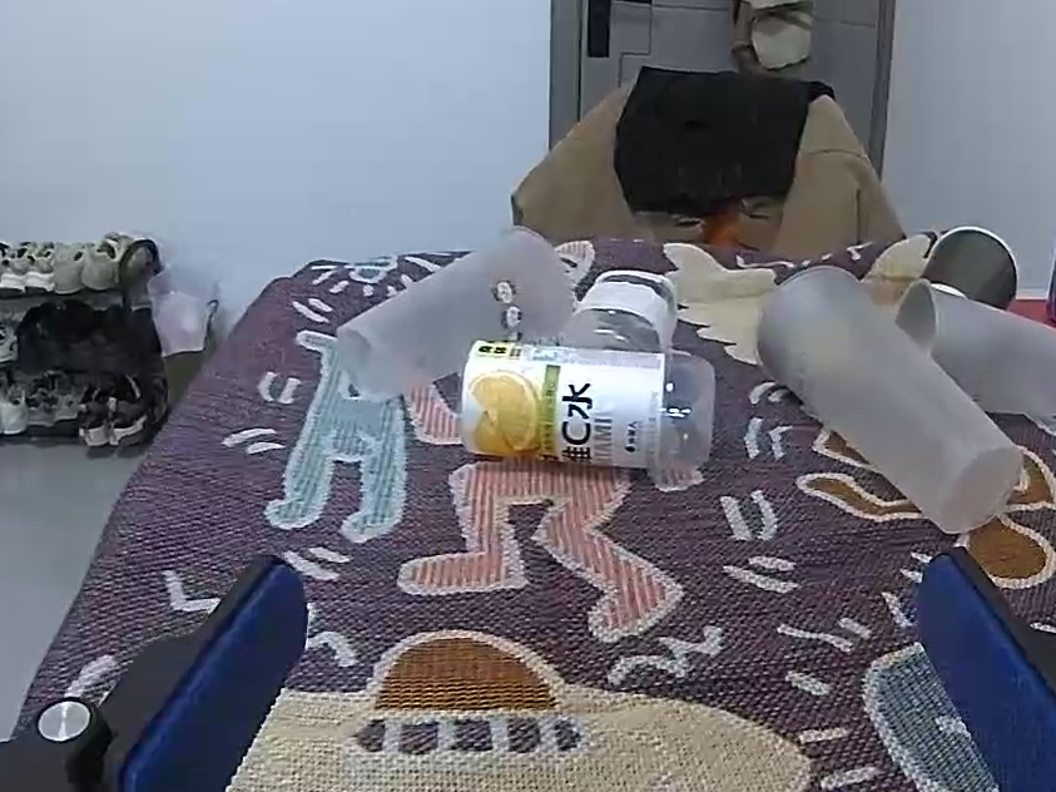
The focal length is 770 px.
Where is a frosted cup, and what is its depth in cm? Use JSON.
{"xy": [834, 351], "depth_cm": 43.5}
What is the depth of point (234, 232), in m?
1.79
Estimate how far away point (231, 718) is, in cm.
8.2
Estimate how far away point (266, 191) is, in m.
1.77
